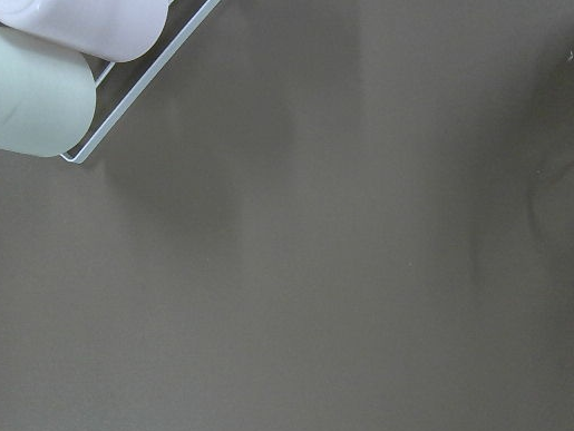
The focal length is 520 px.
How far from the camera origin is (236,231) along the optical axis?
405 millimetres

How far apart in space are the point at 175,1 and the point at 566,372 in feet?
1.353

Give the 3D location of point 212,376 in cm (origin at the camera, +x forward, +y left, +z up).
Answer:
(40.6, 5.8, -12.6)

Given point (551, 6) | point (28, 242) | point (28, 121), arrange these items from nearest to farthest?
point (28, 121) → point (551, 6) → point (28, 242)

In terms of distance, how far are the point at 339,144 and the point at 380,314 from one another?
13.5cm

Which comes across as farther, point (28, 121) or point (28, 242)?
point (28, 242)

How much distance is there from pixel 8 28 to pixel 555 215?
38.3cm

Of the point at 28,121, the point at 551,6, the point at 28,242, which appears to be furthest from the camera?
the point at 28,242

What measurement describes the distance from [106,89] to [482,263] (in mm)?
321

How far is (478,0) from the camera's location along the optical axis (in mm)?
393

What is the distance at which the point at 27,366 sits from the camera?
41.6 cm

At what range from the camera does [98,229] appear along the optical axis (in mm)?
414

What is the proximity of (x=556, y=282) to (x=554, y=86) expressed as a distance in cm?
14.7

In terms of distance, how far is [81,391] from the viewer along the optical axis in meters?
0.413

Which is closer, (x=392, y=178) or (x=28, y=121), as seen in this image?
(x=28, y=121)

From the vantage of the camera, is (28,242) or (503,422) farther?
(28,242)

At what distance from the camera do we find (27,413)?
1.364ft

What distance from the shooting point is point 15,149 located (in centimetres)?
30.8

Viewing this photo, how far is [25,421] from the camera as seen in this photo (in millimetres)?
416

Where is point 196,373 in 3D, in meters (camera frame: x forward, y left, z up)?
(0.407, 0.071, -0.124)

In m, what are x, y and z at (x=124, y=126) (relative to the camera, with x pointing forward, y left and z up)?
(0.413, 0.129, 0.071)

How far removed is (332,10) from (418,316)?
9.64 inches

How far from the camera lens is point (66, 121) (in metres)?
0.310
